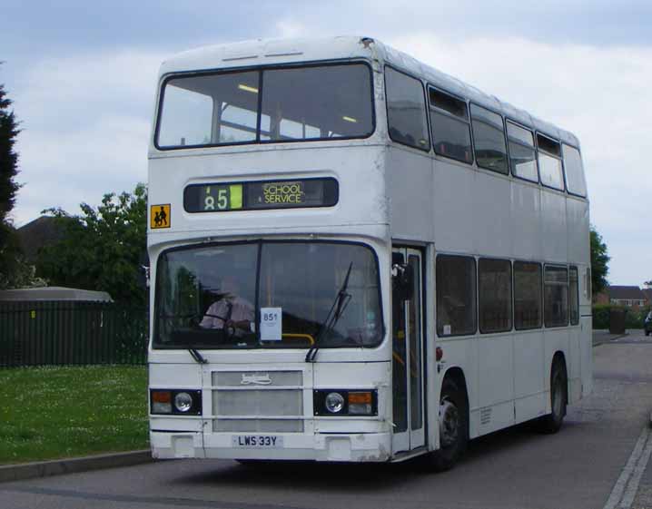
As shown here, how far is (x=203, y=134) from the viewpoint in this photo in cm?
1229

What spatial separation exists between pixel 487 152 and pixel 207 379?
16.9 feet

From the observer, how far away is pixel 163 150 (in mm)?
12367

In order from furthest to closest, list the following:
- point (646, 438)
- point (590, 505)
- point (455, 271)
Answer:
point (646, 438) > point (455, 271) > point (590, 505)

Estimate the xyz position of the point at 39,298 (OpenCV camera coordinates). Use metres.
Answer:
(-9.40, 1.43, 39.69)

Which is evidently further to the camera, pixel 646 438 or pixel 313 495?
pixel 646 438

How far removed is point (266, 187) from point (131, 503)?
327cm

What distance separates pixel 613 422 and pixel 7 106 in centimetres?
3416

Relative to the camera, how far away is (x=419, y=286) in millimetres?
12734

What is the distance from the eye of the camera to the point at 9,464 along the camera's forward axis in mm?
12703

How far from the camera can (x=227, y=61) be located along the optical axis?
12273 mm

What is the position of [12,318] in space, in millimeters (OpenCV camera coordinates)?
(-8059, 1633, 31062)

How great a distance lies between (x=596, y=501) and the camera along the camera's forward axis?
11203mm

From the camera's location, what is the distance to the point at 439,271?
13.1 m

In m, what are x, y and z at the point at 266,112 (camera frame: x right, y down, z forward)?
(-0.59, -1.41, 11.95)

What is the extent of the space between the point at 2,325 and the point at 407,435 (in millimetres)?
21142

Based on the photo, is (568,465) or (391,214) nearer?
(391,214)

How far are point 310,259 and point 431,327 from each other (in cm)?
183

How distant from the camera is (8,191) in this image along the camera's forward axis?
156 feet

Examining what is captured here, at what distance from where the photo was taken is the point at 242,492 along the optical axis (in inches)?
463

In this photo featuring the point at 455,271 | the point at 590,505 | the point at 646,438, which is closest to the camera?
the point at 590,505

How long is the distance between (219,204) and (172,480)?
301 centimetres
